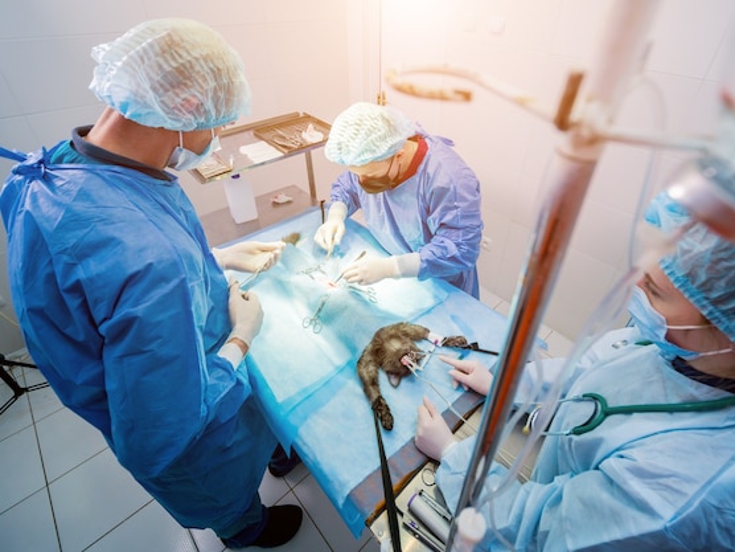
Going straight from the surface at (8, 138) to the black shoe seen at (275, 527) covers 1197 millimetres.
Relative to the camera, the stethoscope seen at (665, 407) sits at a depth of 550 millimetres.
Of the surgical hair cap seen at (172, 76) and the black shoe seen at (275, 527), nearest the camera position is the surgical hair cap.
Relative to the camera, the surgical face mask seen at (660, 328) sits at a depth of 553 millimetres.
The surface at (66, 465) has a depth from the camera of 1183 millimetres.
Behind the surface at (639, 465), at a greater camera distance, sits the surface at (161, 81), by 151 millimetres.
In camera coordinates, the surface at (8, 138) has a depth of 1141 millimetres.
The surgical face mask seen at (660, 328) lies at a distance from the surgical hair cap seen at (172, 76) of about 768 millimetres.
